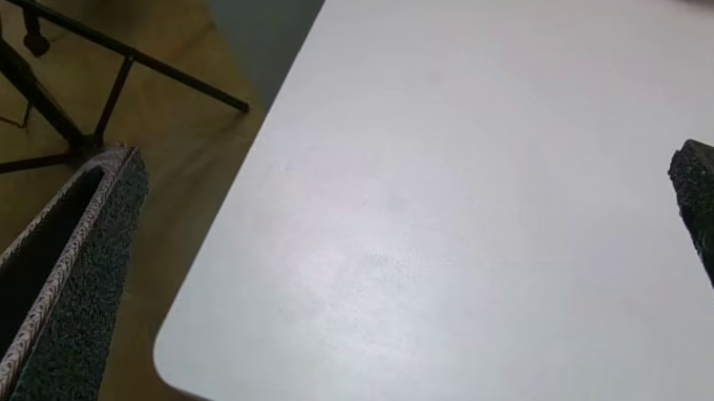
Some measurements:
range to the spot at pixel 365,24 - 21.5 inches
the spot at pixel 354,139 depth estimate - 19.3 inches
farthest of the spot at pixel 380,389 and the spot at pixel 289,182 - the spot at pixel 289,182
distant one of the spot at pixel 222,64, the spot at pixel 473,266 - the spot at pixel 222,64
